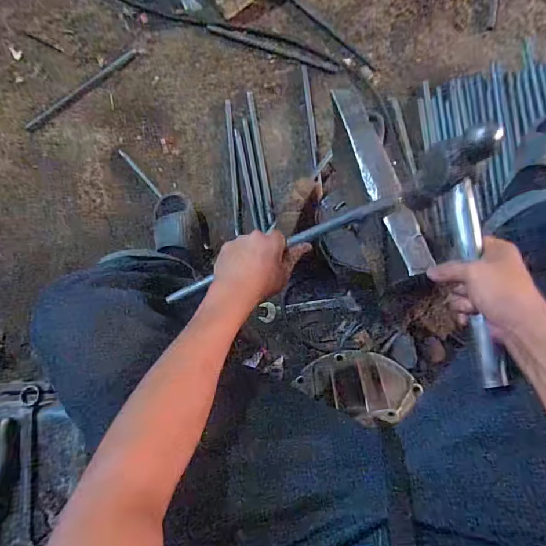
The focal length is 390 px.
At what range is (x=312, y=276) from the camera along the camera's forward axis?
88.2 cm

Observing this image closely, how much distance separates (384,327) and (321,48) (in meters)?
0.684

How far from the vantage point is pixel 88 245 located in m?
0.933

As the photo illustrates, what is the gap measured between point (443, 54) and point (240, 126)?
1.693 ft

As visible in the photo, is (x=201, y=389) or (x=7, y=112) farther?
(x=7, y=112)

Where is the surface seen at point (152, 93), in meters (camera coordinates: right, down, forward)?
(-0.303, -0.449, 0.983)

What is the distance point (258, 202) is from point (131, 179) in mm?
318

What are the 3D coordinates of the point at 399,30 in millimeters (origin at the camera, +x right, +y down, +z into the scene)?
(310, -597, 967)

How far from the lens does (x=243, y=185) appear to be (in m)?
0.922

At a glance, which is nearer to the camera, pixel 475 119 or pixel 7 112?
pixel 475 119

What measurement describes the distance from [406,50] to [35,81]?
93.1 centimetres

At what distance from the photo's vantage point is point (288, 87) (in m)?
0.950

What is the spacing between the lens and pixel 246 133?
3.072 ft

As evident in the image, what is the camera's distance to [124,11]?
1.008m

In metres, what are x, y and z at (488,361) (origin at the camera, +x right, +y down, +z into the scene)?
(0.218, 0.089, 0.397)

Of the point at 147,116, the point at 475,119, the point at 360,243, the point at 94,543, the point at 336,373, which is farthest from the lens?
the point at 147,116

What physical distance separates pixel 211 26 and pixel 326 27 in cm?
28.6

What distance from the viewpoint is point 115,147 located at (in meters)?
0.966

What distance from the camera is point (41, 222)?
3.061ft

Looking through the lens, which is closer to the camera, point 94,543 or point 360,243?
point 94,543

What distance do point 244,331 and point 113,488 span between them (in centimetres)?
60.8

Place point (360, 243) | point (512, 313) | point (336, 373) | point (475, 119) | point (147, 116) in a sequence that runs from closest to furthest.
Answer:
point (512, 313)
point (360, 243)
point (336, 373)
point (475, 119)
point (147, 116)

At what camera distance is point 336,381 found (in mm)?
767
